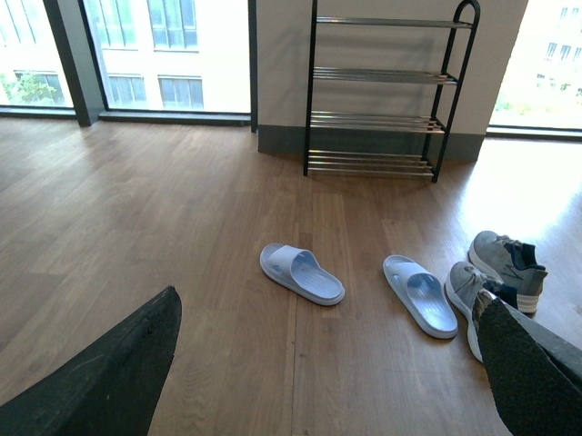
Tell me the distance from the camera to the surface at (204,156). roughly 154 centimetres
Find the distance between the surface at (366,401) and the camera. roughly 62 centimetres
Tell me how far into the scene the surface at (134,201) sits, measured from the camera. roughly 120 centimetres
